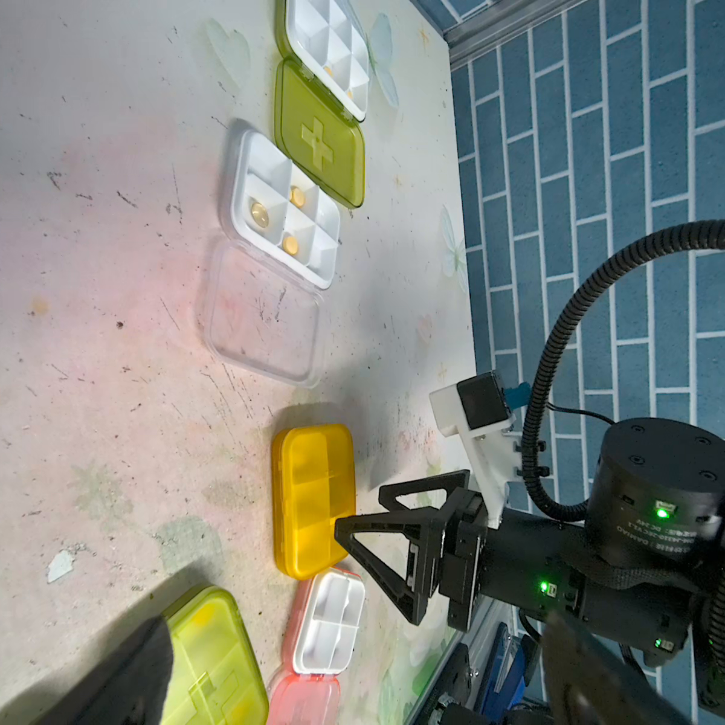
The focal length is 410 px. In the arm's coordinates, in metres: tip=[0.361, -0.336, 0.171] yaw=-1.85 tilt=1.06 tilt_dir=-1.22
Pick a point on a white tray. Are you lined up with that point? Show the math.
White tray: at (267, 172)
Going straight down, the gripper lands at: (76, 523)
Error right in the picture ~ 0.100 m
Error up in the picture ~ 0.199 m
Picture right, in the arm's axes = (cos(yaw), sin(yaw)) = (cos(-1.85), sin(-1.85)) = (-0.276, -0.961)
Picture up, in the arm's axes = (-sin(yaw), cos(yaw)) = (0.961, -0.276)
Move = error right * picture right + error up * picture up = 0.100 * (-0.276, -0.961) + 0.199 * (0.961, -0.276) = (0.164, -0.151) m
Target = tip + move = (0.361, -0.336) + (0.164, -0.151) = (0.525, -0.487) m
Length of the move = sqrt(0.164**2 + (-0.151)**2) = 0.223 m
Lined up (within 0.02 m)? 0.223 >= 0.02, so no
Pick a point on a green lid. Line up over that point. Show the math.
Green lid: at (319, 139)
Going straight down, the gripper lands at: (76, 523)
Error right in the picture ~ 0.148 m
Error up in the picture ~ 0.244 m
Picture right, in the arm's axes = (cos(yaw), sin(yaw)) = (cos(-1.85), sin(-1.85)) = (-0.276, -0.961)
Picture up, in the arm's axes = (-sin(yaw), cos(yaw)) = (0.961, -0.276)
Move = error right * picture right + error up * picture up = 0.148 * (-0.276, -0.961) + 0.244 * (0.961, -0.276) = (0.194, -0.210) m
Target = tip + move = (0.361, -0.336) + (0.194, -0.210) = (0.555, -0.546) m
Length of the move = sqrt(0.194**2 + (-0.210)**2) = 0.286 m
Lined up before moving (within 0.02 m)? 0.286 >= 0.02, so no
